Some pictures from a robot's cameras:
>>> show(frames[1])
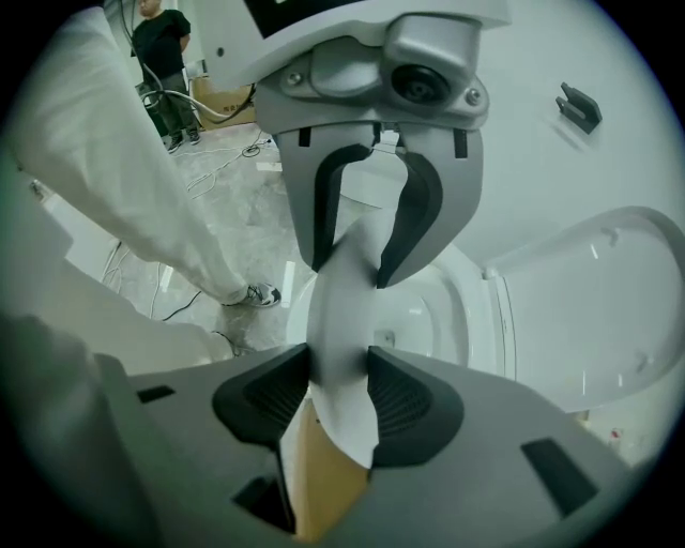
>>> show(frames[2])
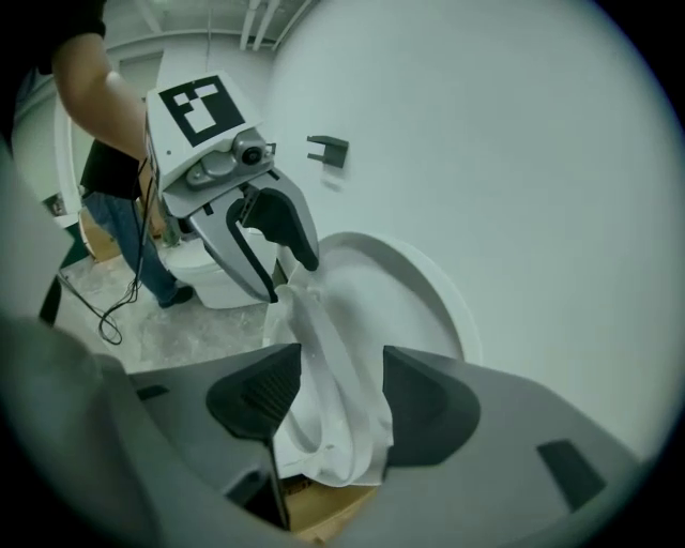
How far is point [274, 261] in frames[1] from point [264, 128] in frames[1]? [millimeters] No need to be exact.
The real-world distance between point [274, 261] in frames[1] and point [264, 128] in frames[1] is approximately 726 millimetres.
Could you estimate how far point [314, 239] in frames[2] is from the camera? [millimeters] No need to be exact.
Along the camera's viewing axis, point [314, 239] in frames[2] is 163 millimetres out.
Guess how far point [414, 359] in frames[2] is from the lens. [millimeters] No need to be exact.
Point [414, 359] in frames[2] is at a depth of 67 millimetres.
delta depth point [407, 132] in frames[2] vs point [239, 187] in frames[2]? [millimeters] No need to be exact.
How much farther point [407, 132] in frames[2] is than point [239, 187] in frames[2] from the camera: 182 millimetres.
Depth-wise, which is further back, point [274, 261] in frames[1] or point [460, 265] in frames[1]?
Checking point [274, 261] in frames[1] against point [460, 265] in frames[1], the farther from the camera turns out to be point [274, 261] in frames[1].
